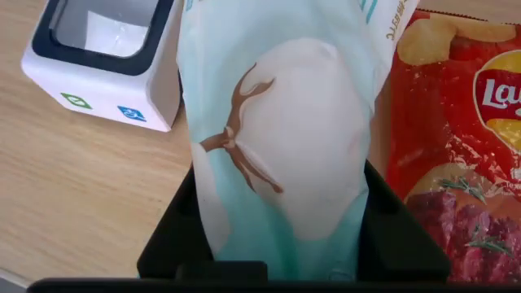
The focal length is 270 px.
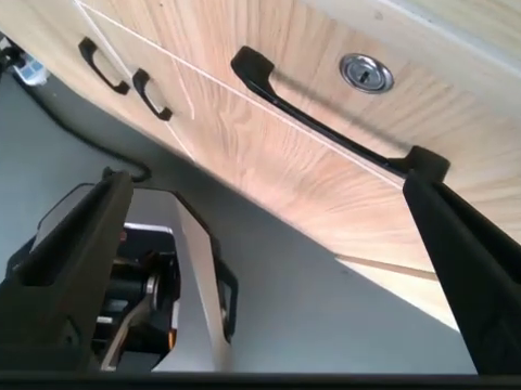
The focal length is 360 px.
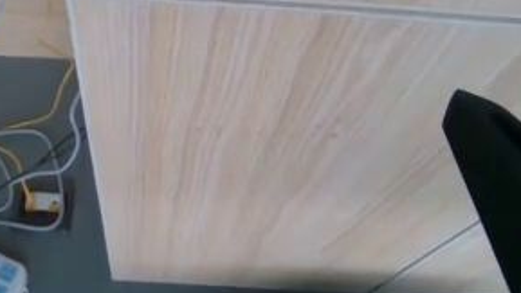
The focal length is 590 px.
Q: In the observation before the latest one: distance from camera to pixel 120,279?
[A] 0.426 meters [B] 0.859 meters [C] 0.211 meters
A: [B]
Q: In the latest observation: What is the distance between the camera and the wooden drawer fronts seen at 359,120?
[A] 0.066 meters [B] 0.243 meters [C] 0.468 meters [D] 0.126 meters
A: [C]
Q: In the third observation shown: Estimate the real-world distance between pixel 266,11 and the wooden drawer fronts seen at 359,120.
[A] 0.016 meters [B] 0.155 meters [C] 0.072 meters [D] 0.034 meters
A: [B]
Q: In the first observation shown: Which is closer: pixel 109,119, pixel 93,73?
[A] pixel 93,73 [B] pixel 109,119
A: [A]
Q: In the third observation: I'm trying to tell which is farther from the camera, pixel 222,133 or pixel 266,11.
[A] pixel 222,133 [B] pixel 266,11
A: [A]
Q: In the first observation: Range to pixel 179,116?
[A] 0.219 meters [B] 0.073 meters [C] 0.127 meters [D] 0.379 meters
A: [A]
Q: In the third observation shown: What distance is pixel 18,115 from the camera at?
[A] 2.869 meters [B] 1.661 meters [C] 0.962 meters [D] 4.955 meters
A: [C]
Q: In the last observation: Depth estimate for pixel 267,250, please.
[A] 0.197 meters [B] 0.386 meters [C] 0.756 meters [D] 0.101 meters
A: [C]
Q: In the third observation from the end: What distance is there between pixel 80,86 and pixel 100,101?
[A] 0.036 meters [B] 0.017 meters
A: [B]
